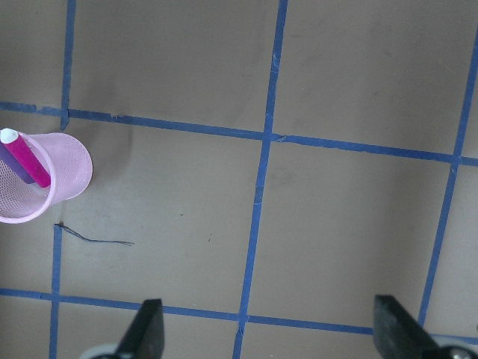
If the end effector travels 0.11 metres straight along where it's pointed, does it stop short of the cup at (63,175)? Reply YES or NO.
YES.
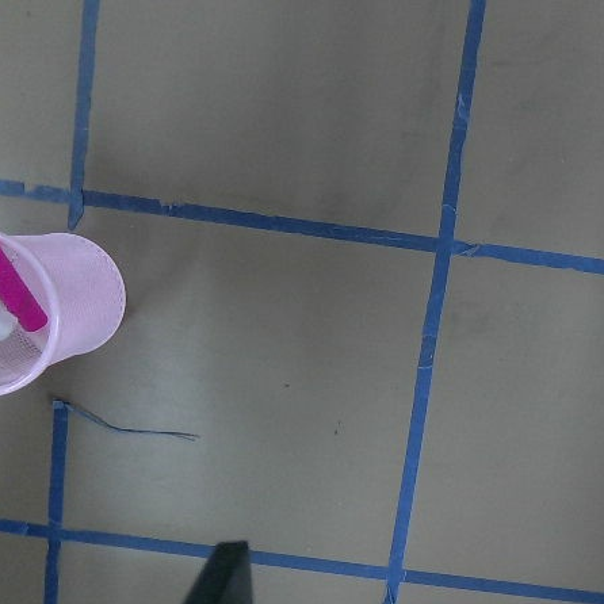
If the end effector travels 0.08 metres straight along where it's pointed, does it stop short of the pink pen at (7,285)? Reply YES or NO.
YES.
